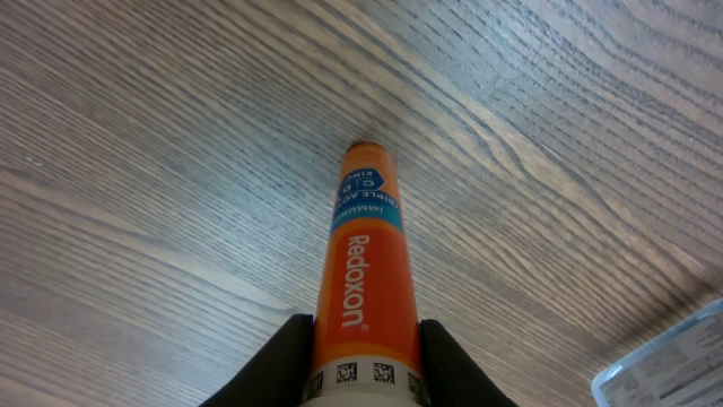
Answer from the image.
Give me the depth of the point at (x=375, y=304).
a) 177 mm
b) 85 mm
b
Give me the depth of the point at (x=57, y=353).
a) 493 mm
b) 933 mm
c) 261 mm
c
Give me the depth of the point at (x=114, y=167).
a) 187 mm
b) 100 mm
a
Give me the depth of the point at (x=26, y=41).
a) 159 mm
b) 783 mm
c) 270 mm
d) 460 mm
a
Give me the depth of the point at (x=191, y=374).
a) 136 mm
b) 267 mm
b
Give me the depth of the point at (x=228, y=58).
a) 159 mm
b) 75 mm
a
